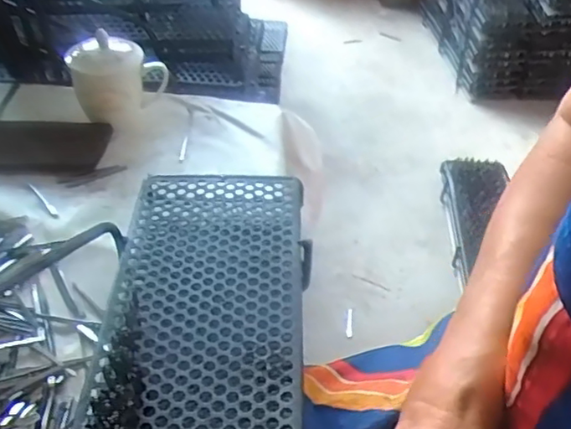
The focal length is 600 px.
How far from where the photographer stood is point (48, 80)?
0.887m

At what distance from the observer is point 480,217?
1343mm

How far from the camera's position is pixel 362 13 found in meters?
2.587

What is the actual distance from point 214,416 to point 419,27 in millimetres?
2413

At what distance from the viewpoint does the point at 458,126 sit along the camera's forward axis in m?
1.819

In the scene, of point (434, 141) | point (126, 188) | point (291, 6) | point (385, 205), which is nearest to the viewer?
point (126, 188)

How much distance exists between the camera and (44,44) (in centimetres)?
82.1

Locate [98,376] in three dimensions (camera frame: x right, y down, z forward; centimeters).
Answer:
(-12.6, 10.9, 40.4)

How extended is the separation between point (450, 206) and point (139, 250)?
112.0 centimetres

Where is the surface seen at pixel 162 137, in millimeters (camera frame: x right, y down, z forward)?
(-152, -95, 748)

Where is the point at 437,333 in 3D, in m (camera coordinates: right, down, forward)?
(0.134, 0.105, 0.531)

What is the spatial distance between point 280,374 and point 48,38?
62.1cm

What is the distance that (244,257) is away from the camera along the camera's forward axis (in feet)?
1.621

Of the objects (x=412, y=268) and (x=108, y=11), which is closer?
(x=108, y=11)

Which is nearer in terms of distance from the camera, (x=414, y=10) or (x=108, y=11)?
(x=108, y=11)

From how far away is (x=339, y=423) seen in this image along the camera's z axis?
453mm

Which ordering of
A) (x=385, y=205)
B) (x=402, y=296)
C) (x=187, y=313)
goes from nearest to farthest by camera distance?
1. (x=187, y=313)
2. (x=402, y=296)
3. (x=385, y=205)

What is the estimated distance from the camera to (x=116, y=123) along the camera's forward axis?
0.738 meters

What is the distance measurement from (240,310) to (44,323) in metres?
0.189

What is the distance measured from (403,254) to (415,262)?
35mm

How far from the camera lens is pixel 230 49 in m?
0.876

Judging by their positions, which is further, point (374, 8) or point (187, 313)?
point (374, 8)

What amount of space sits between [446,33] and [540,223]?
1936mm
